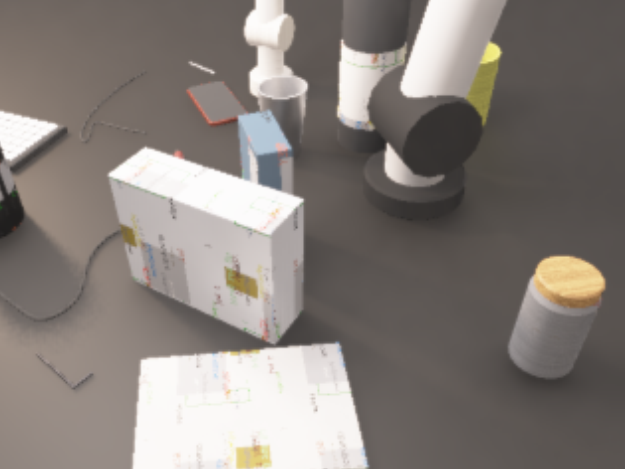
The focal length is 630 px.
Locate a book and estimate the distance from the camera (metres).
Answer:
(245, 418), 0.581 metres

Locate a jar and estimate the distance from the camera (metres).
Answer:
(556, 316), 0.584 metres

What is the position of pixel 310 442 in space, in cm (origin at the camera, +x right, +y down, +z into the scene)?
(-0.3, 18.8, 56.5)

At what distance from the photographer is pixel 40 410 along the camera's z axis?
0.590 m

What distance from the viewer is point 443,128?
761 mm

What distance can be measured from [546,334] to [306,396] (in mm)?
227

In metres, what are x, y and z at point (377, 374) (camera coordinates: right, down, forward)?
(0.064, 0.141, 0.639)

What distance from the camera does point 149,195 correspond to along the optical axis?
24.59 inches

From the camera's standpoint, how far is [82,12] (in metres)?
1.430

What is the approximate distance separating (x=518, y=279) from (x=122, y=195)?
458 millimetres

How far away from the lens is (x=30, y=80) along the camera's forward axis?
3.801 feet

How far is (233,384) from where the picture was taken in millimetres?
611

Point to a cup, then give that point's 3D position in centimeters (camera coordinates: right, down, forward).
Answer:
(286, 108), at (-3.8, -17.3, 87.0)

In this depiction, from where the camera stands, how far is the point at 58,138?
38.87 inches

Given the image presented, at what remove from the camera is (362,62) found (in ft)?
2.856
